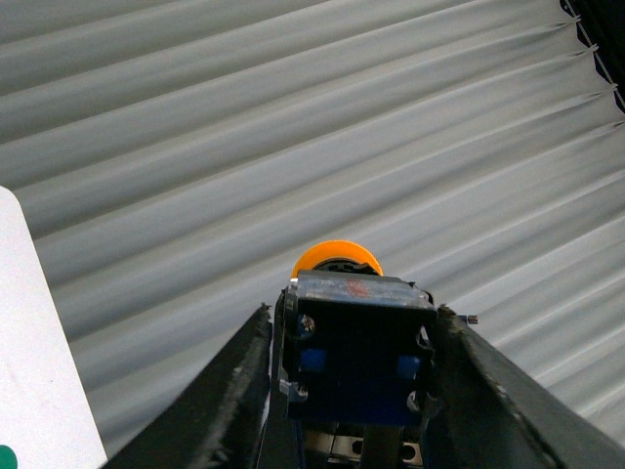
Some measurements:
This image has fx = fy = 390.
Which is the closer of the two, the point at x=422, y=208 or the point at x=564, y=38? Answer in a sentence.
=> The point at x=422, y=208 is closest.
The point at x=502, y=58 and the point at x=299, y=148: which of them is farther from the lens? Answer in a sentence.
=> The farther one is the point at x=502, y=58.
Could you estimate how far the point at x=379, y=197 is from the camera? Answer in a sentence.
=> That's 1070 mm.
